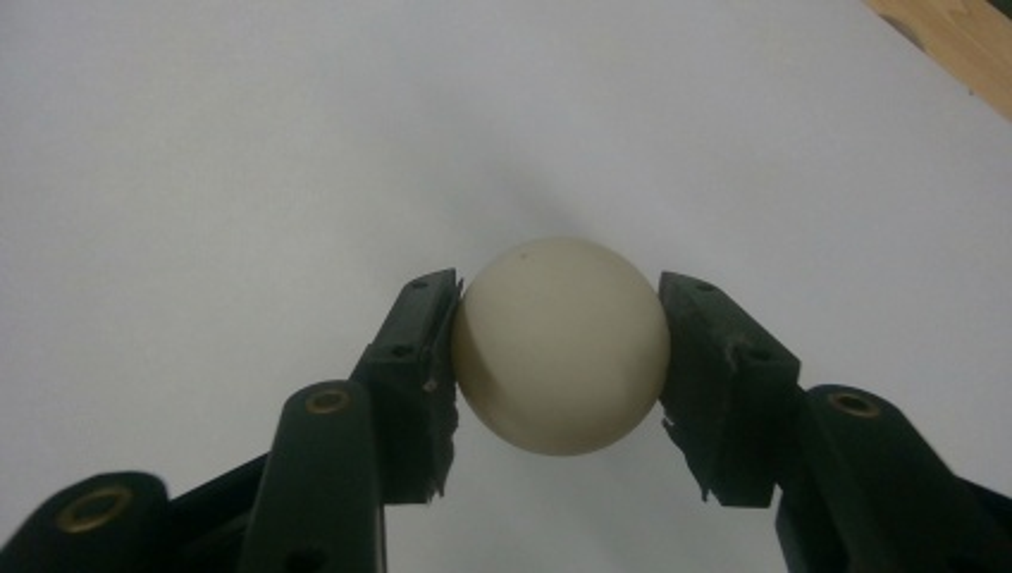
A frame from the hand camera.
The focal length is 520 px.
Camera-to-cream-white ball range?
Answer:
Looks like 84 mm.
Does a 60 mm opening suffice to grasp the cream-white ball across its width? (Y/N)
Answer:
Y
